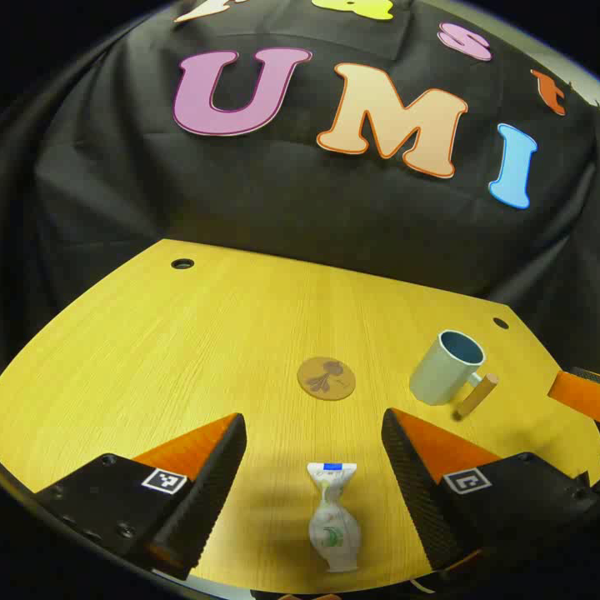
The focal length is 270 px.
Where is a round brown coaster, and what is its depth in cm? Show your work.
Position in the image: (326, 377)
Endpoints: (297, 378), (356, 378)
Apparent size = 356 - 297 = 59 px
Real size ≈ 8.0 cm
Distance from the camera = focal length · real size / apparent size = 270 · 8.0 / 59 = 36.6 cm
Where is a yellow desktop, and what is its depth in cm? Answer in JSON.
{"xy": [183, 350], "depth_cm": 32.6}
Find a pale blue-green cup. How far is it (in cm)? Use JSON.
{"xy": [447, 367], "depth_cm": 28.5}
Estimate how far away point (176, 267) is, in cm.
51.4
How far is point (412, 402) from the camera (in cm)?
33.0
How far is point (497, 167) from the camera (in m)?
0.49
